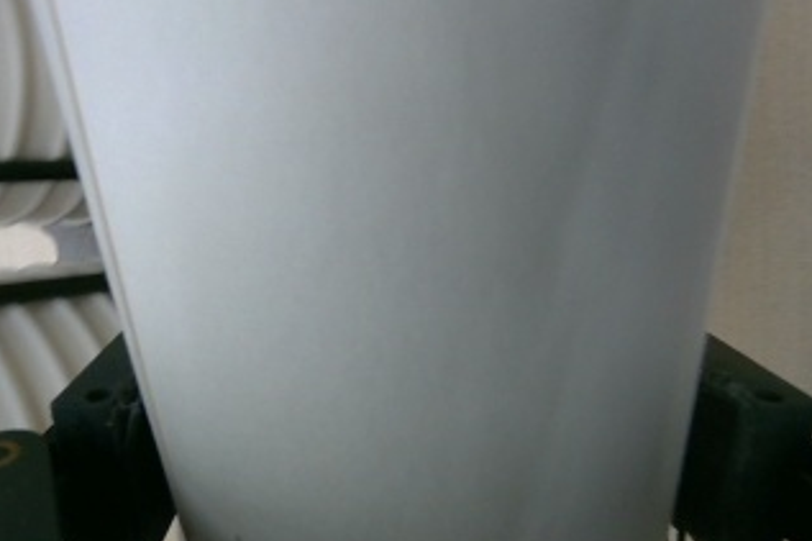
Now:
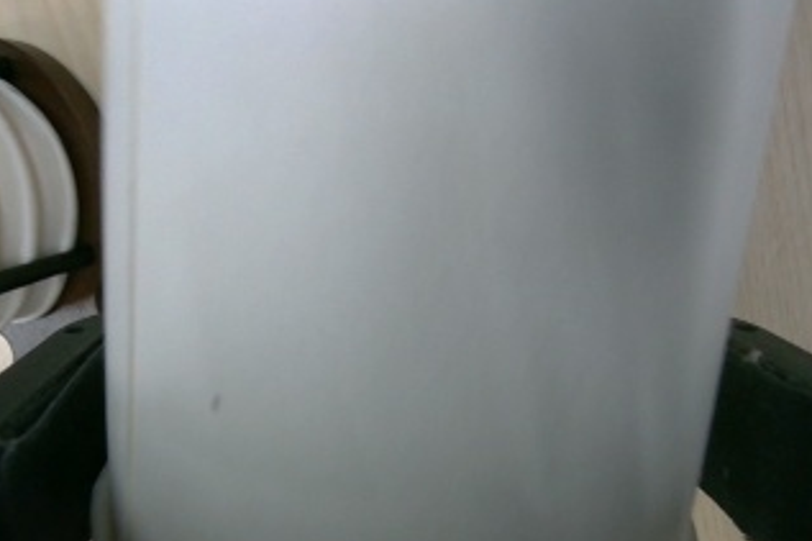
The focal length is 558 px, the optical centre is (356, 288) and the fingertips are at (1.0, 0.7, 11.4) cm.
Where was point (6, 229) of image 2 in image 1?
[37, 120]
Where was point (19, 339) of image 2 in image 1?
[66, 243]
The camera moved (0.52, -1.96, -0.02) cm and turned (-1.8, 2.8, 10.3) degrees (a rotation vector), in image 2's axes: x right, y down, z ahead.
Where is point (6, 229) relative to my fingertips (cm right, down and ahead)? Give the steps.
In image 1: (37, 120)
Lens distortion: small
Corrected for the turn = (37, 120) rotated by (1.8, -2.8, -10.3) degrees = (-31, 160)
Shift in y = 160 − 229 = -69 px
Pixels from centre = 160 − 288 = -128 px
Depth = (focal length × move down − pixels from centre × move ahead) / shift = (558 × (-1.96) − (-128) × (-0.02)) / (-69) = (-1093.68 − 2.56) / (-69) = -1096.24 / (-69) = 15.9 cm
Right of the camera = (x − centre x) × depth / focal length = (6 − 356) × 15.9 / 558 = -10.0 cm
Down from the camera = (y − centre y) × depth / focal length = (229 − 288) × 15.9 / 558 = -1.7 cm
From the fingertips = (right, down, depth) − fingertips = (-10.0, -1.7, 15.9) − (1.0, 0.7, 11.4) = (-11.0, -2.4, 4.5) cm
Between the fingers? no
